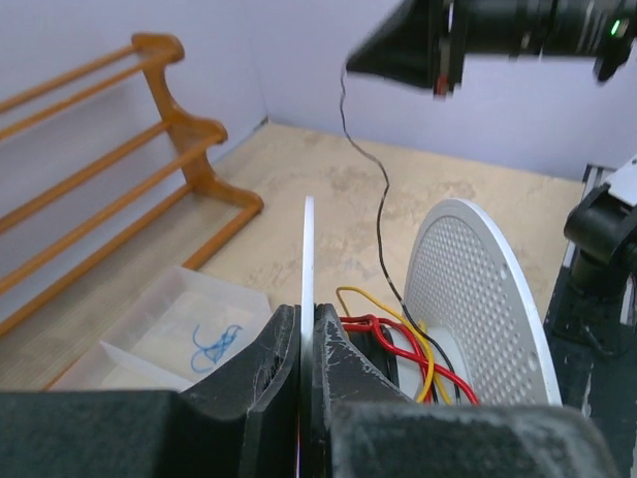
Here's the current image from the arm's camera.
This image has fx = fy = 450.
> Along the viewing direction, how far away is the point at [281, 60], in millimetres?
approx. 998 millimetres
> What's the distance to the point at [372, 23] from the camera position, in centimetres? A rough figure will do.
approx. 83 centimetres
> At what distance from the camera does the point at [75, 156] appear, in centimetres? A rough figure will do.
approx. 73 centimetres
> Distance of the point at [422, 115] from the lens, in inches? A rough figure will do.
approx. 35 inches
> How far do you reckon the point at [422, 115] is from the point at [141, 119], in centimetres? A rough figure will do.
approx. 53 centimetres
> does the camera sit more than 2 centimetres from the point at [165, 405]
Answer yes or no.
yes
